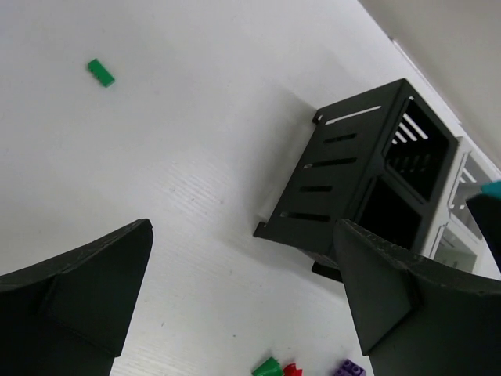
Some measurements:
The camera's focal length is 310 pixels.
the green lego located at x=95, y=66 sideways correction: Left: 5.5 inches
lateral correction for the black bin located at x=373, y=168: Right: 4.4 inches
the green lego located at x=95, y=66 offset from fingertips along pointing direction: 7.3 inches
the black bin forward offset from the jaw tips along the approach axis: 4.1 inches
